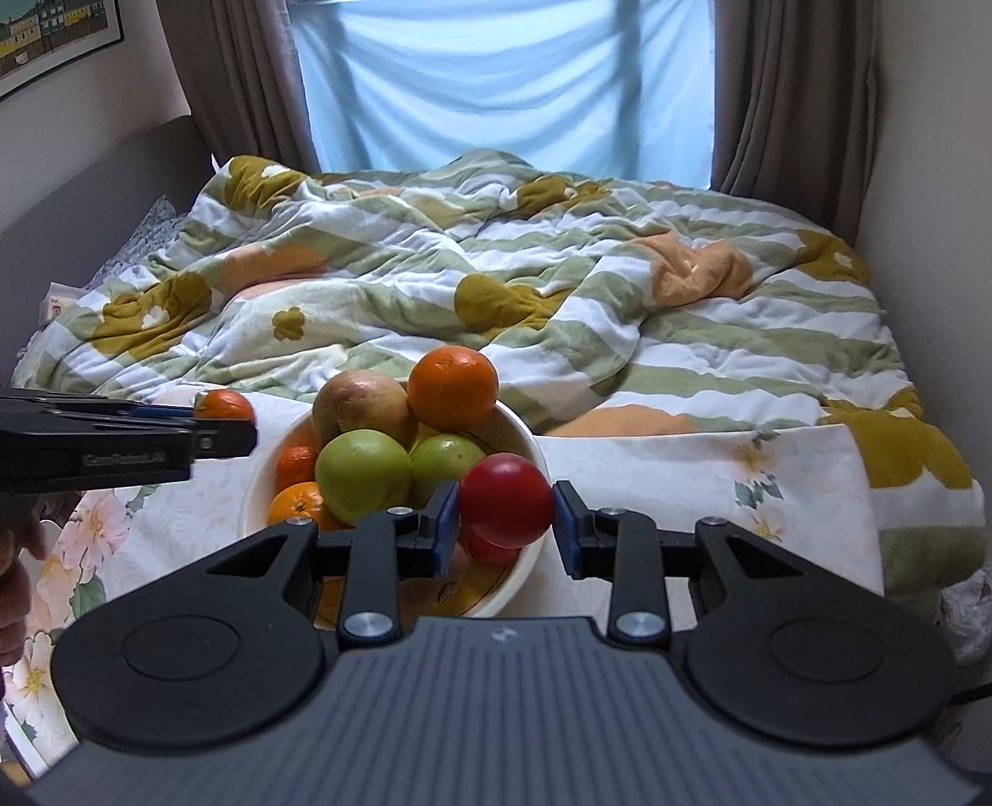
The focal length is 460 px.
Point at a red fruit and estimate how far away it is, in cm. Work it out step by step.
Pixel: (506, 500)
Edge pixels: (467, 473), (547, 528)
Apparent span = √((547 - 467)² + (528 - 473)²) = 97 px
Real span ≈ 2.8 cm
Depth = focal length · real span / apparent span = 460 · 2.8 / 97 = 13.3 cm
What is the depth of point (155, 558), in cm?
26.2
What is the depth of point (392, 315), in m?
0.717
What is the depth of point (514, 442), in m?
0.283
